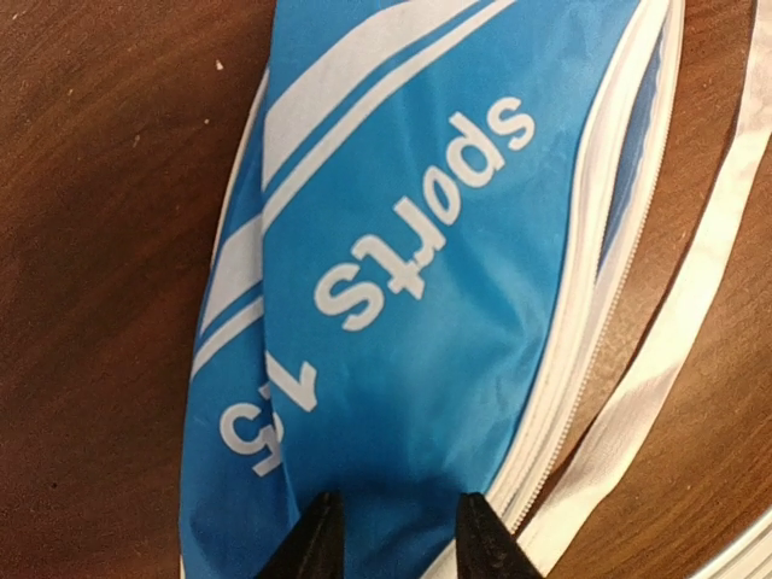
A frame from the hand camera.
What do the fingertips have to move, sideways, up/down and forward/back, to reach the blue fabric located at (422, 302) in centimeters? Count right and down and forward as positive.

0.6, -4.3, 3.3

